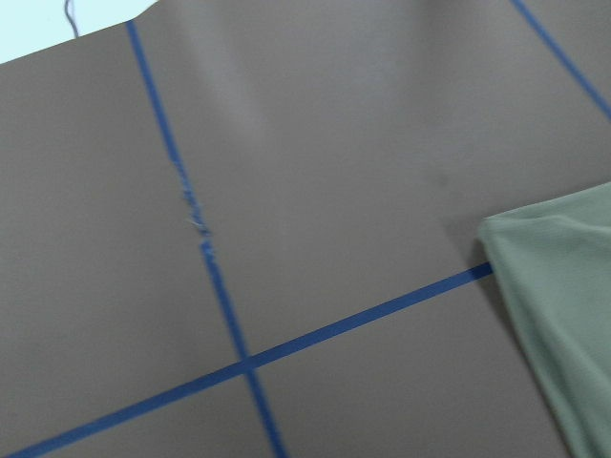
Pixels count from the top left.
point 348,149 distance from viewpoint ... 409 mm.
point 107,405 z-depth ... 338 mm.
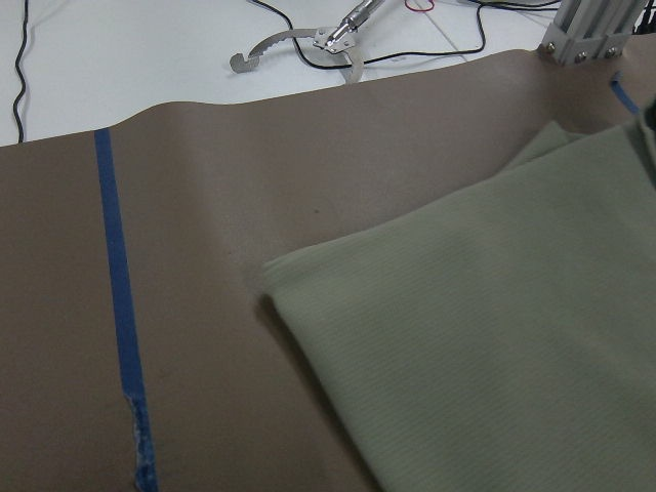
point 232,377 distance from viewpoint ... 237 mm.
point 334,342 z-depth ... 250 mm.
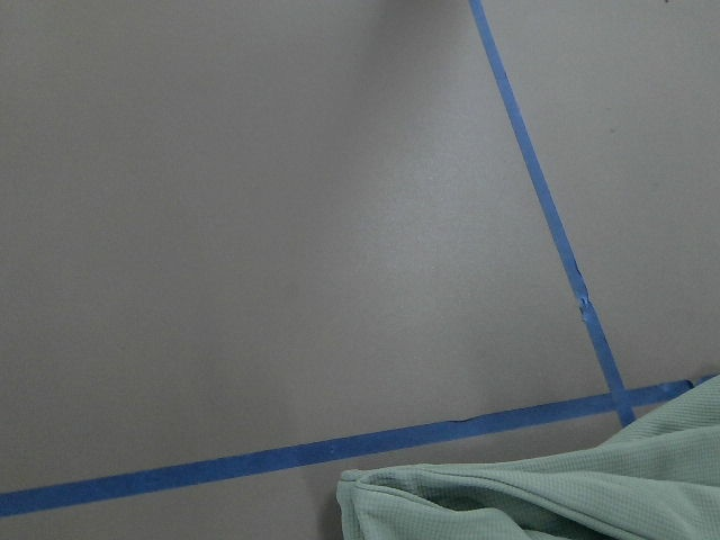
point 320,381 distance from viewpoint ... 273 mm.
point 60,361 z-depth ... 259 mm.
